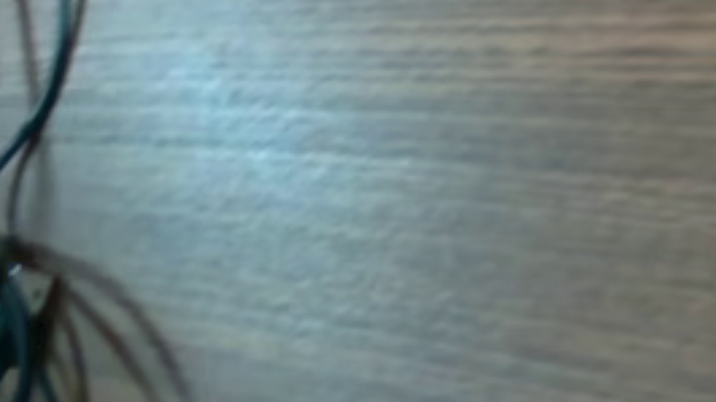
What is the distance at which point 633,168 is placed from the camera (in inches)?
6.97

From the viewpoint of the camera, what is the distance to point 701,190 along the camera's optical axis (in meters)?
0.17

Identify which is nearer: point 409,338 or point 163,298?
point 409,338

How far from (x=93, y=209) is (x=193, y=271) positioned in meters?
0.04

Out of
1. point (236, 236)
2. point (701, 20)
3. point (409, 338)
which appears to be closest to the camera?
point (701, 20)

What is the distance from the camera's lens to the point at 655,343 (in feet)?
0.57

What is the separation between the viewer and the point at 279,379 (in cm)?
21.3

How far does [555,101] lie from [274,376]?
9.2 cm

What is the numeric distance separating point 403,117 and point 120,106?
0.09m

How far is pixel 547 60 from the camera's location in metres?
0.18

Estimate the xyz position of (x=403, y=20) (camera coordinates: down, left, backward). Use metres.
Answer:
(-0.042, -0.010, -0.200)

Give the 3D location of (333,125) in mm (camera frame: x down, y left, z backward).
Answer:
(-18, 6, -208)

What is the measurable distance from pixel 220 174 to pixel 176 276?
0.03 m

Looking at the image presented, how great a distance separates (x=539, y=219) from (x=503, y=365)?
31mm

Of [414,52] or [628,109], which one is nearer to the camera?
[628,109]

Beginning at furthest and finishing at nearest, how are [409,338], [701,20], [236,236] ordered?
[236,236], [409,338], [701,20]

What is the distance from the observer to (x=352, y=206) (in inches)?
8.06

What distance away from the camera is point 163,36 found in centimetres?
23.3

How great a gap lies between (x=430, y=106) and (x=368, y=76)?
1.7cm

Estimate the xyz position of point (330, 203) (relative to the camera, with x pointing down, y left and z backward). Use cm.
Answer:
(0.0, 0.7, -20.7)

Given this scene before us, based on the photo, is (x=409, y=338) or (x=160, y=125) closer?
(x=409, y=338)

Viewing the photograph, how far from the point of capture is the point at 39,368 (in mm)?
250

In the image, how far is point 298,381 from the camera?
0.21 meters
